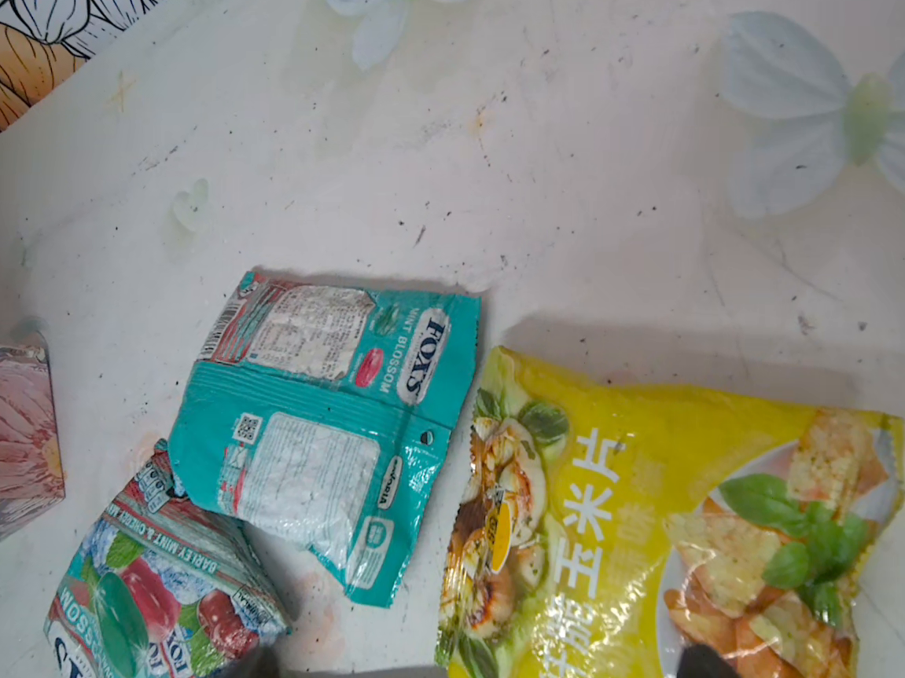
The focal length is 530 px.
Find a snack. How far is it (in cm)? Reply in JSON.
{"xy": [668, 518], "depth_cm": 17.0}
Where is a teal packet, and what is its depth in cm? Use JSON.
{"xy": [328, 387], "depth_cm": 23.7}
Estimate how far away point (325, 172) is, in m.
0.299
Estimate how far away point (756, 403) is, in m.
0.171
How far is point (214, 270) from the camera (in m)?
0.327
